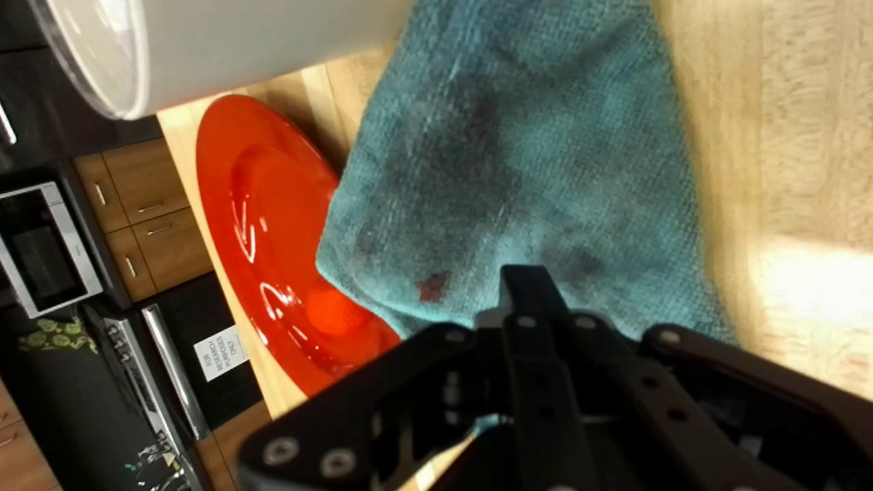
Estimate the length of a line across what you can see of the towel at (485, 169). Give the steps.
Real size: about 12.7 cm
Edges: (346, 167), (691, 172)
Size in the image = sqrt((691 - 346)^2 + (172 - 167)^2) = 345 px
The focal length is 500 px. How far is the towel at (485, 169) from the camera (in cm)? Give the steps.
Depth = focal length * real size / size in the image = 500 * 12.7 / 345 = 18.4 cm
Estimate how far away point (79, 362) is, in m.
2.565
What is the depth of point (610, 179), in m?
0.160
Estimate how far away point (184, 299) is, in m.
2.368
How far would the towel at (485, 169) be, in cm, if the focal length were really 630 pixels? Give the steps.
Depth = focal length * real size / size in the image = 630 * 12.7 / 345 = 23.2 cm
